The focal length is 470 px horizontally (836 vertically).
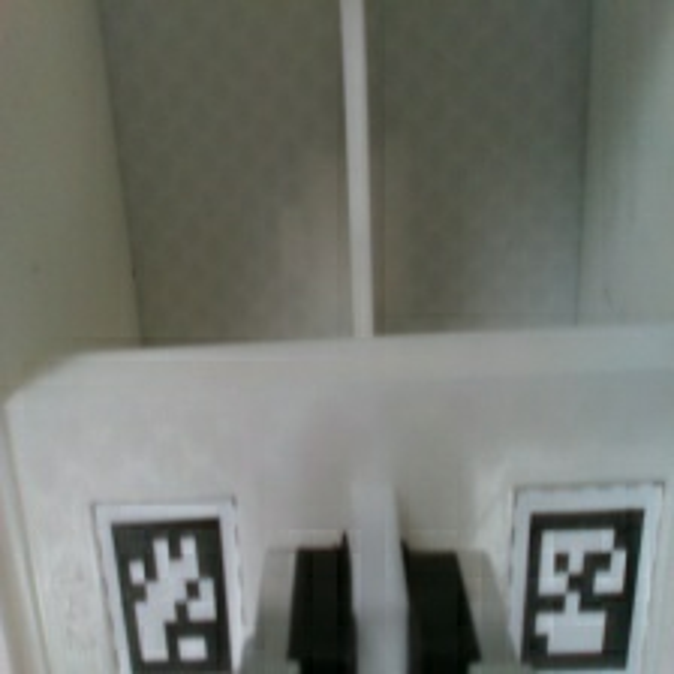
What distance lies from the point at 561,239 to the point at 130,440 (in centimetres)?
10.9

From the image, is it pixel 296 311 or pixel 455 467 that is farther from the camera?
pixel 296 311

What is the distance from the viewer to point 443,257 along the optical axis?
13.0cm

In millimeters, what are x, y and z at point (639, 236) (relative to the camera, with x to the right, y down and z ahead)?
(65, -12, 104)

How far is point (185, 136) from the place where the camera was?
0.412 feet

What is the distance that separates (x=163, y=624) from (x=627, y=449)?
0.075 m

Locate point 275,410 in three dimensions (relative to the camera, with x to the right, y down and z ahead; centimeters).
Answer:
(-1.0, 0.7, 7.2)

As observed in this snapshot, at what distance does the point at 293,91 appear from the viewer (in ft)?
0.403

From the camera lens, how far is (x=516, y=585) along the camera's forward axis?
7.7cm

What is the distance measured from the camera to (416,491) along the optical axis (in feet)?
0.243

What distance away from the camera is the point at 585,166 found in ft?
0.409

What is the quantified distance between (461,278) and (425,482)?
0.064 m

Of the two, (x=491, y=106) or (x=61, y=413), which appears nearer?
(x=61, y=413)

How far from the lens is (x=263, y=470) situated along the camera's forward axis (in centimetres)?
7.4

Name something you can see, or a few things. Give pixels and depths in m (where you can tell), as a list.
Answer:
- shell (368,573)
- thin white ridge (356,151)
- tag (166,588): 0.078 m

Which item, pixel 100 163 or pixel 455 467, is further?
pixel 100 163

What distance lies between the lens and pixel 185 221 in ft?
0.426
